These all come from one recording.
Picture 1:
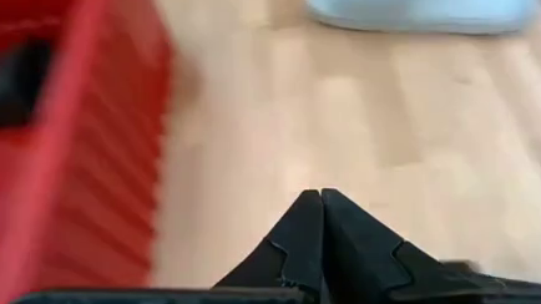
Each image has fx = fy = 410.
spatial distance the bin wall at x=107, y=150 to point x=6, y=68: 26 cm
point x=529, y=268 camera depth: 33 cm
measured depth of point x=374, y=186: 40 cm
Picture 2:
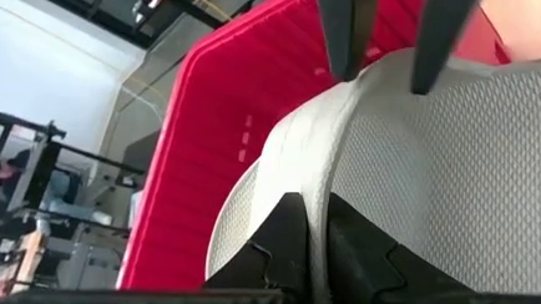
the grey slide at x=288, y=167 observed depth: 12 cm
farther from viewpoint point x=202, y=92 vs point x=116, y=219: Point x=116, y=219
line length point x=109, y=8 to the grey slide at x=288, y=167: 540 cm
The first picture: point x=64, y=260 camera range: 25 cm
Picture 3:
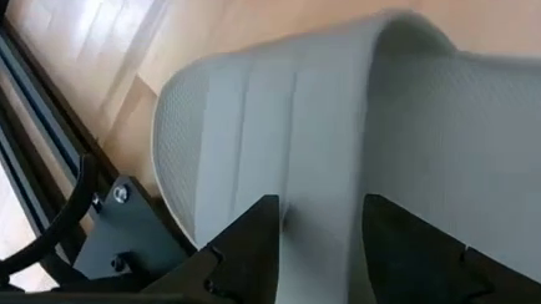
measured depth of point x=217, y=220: 13 cm
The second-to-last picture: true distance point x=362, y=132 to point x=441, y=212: 4 cm
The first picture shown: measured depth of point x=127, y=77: 39 cm
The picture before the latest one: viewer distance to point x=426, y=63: 9 cm
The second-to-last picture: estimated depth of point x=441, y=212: 14 cm
